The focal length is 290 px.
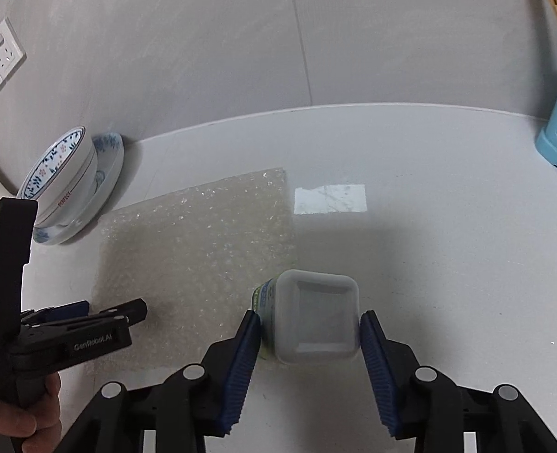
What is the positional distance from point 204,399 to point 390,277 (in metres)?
0.167

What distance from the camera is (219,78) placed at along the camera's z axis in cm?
30.8

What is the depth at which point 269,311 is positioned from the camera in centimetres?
10.7

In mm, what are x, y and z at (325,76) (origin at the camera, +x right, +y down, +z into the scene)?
(49, -175, 295)

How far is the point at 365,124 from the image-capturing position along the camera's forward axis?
29.7 cm

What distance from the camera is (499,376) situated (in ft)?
0.436

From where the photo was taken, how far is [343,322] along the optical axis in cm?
10.2

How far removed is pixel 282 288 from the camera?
0.107 metres

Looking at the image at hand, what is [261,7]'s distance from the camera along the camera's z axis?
0.750ft

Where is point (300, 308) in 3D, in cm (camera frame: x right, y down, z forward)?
(0.8, 3.0, 10.3)

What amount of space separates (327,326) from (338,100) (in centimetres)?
29.7

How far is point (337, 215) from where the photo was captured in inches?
9.36

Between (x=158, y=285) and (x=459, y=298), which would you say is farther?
(x=158, y=285)

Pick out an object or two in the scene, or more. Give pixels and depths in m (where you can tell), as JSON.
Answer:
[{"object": "small white green-labelled plastic bottle", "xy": [315, 317], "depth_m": 0.101}, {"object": "bowl", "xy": [62, 178]}]

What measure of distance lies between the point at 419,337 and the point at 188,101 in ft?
1.196

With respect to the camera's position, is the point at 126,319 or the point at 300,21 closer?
the point at 126,319

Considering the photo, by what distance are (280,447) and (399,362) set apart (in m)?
0.133

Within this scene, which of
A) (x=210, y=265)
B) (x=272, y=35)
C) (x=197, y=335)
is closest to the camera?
(x=197, y=335)
